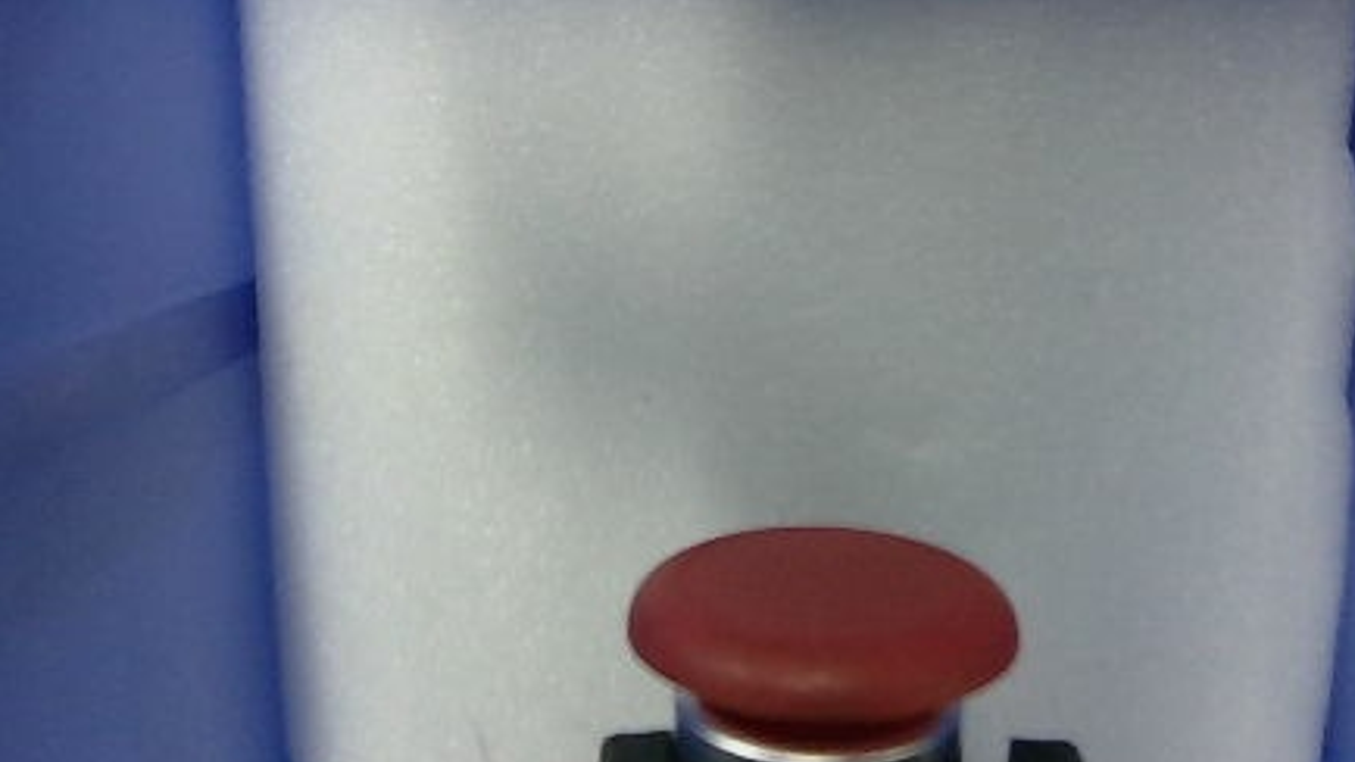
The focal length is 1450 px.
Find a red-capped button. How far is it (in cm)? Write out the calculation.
Position in the image: (813, 638)
Opposite edges: (632, 638), (1016, 638)
Span in pixels = 1016 - 632 = 384 px
True span ≈ 3.7 cm
Distance = focal length · true span / span in pixels = 1450 · 3.7 / 384 = 14.0 cm
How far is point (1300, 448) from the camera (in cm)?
22.8
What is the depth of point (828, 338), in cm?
22.6
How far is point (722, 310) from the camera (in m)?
0.225
